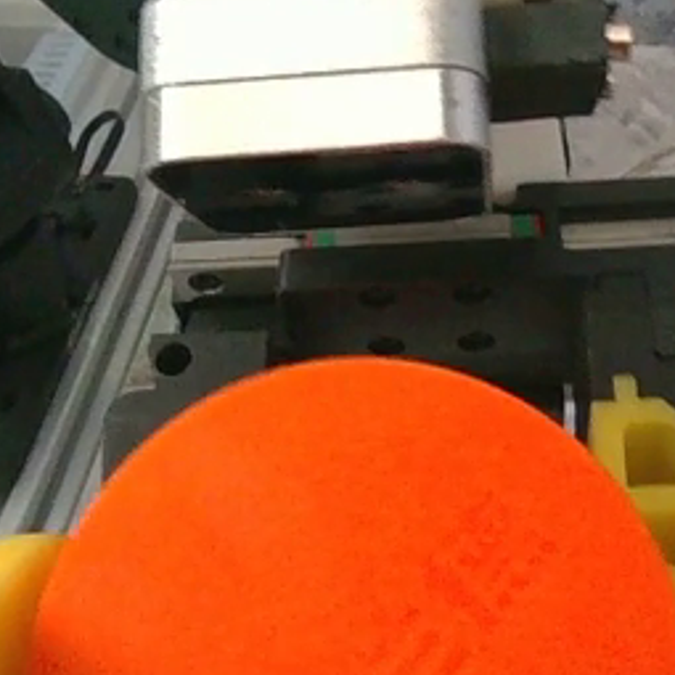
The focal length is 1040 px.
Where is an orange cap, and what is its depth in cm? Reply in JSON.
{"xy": [361, 594], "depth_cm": 7.6}
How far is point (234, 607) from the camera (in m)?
0.076
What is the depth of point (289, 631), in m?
0.075
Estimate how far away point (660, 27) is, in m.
0.749
